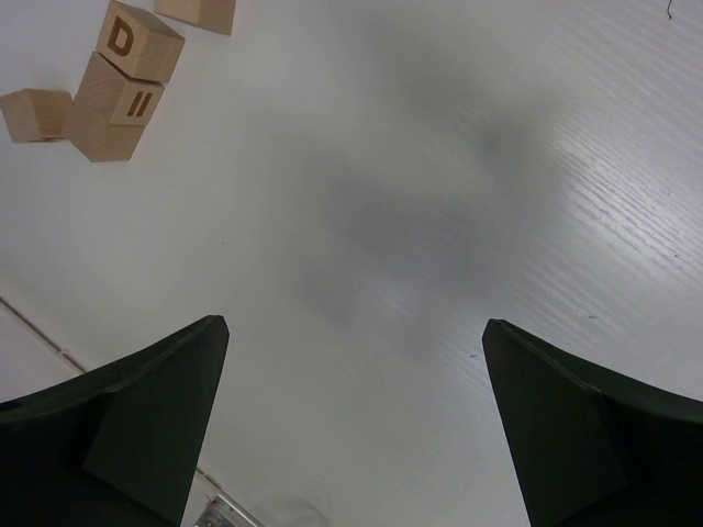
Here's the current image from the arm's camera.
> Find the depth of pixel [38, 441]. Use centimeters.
6.3 cm.
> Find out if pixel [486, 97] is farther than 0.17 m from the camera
Yes.
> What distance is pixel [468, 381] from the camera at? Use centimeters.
26.1 cm.
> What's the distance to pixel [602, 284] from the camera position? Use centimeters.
22.2 cm.
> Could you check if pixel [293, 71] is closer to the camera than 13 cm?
No.
